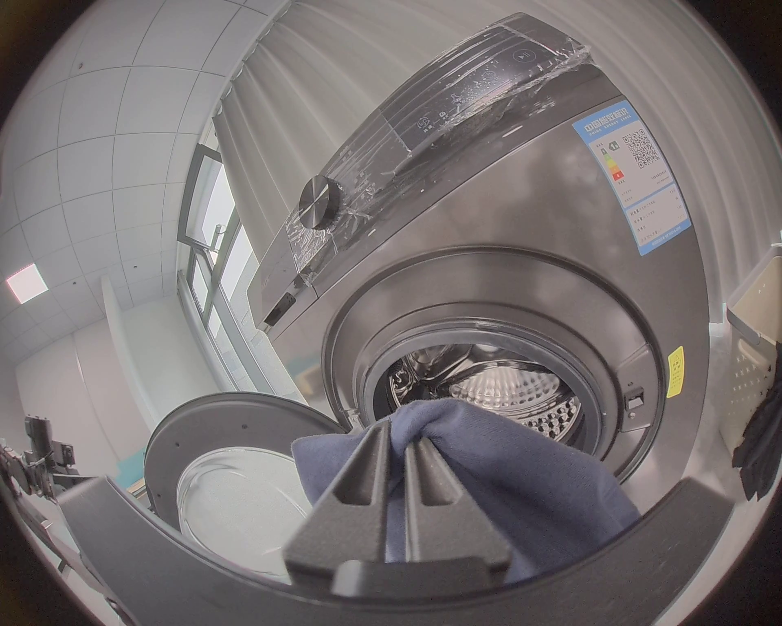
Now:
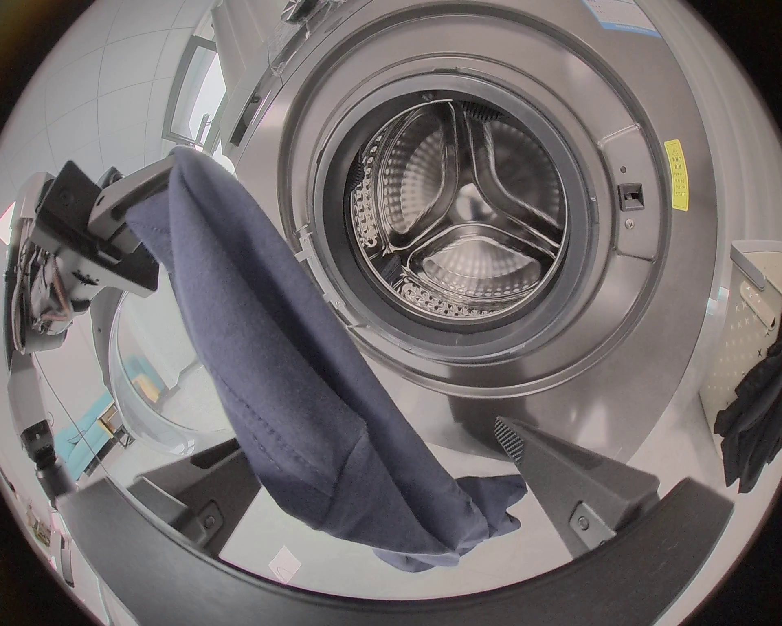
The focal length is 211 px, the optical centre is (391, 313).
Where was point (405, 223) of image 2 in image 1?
[429, 358]
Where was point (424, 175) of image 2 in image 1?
hidden
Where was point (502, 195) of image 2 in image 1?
hidden
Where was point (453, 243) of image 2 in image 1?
[477, 373]
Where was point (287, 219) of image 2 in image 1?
[334, 400]
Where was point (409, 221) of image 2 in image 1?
[433, 356]
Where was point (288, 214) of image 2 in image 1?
[335, 397]
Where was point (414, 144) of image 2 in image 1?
hidden
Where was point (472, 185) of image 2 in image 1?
hidden
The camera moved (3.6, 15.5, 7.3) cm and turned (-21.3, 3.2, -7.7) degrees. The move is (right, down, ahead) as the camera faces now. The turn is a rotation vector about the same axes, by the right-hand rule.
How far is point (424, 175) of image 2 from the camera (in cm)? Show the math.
Match in image 1: hidden, so can't triangulate
Depth ≈ 44.5 cm
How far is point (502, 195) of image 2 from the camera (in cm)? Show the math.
Match in image 1: hidden, so can't triangulate
Depth ≈ 37.5 cm
